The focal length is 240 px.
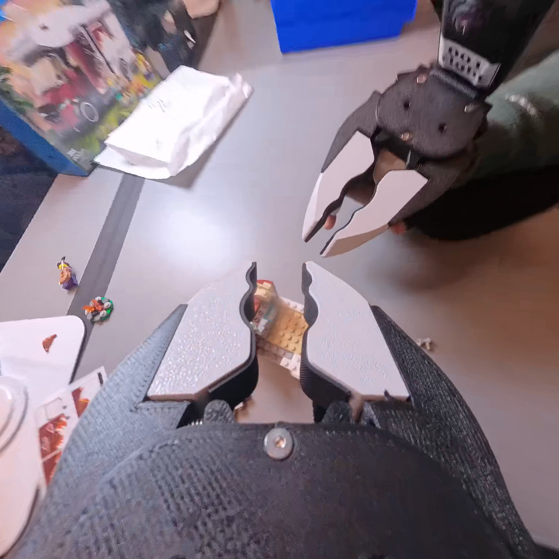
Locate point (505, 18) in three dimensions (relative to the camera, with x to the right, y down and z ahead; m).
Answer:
(0.102, -0.117, 0.106)

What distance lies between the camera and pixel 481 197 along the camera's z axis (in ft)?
0.893

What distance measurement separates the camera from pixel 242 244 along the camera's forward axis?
1.057 ft

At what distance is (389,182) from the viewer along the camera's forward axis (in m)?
0.180

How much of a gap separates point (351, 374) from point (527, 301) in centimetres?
28.7

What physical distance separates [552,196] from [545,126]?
0.268ft

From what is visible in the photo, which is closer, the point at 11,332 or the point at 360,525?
the point at 360,525

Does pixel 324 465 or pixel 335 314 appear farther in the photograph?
pixel 335 314

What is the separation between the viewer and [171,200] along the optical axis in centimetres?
37.7

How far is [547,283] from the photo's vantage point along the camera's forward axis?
243mm

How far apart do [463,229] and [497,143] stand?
84 mm

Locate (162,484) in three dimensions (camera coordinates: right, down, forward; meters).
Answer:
(-0.022, 0.038, 0.044)

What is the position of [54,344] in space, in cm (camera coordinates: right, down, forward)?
(-27.8, 8.0, 29.6)

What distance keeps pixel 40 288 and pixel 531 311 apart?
602 mm

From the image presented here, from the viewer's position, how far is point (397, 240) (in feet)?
0.948

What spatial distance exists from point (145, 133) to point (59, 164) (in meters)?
0.168

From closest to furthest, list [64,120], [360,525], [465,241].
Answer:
[360,525]
[465,241]
[64,120]

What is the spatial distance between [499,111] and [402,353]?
0.289 meters

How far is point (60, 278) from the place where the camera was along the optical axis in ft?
1.056

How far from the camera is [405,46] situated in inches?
18.75

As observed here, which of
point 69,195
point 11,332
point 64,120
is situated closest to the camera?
point 11,332

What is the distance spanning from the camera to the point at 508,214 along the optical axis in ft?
0.872

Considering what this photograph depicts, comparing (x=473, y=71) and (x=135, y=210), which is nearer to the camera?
(x=473, y=71)
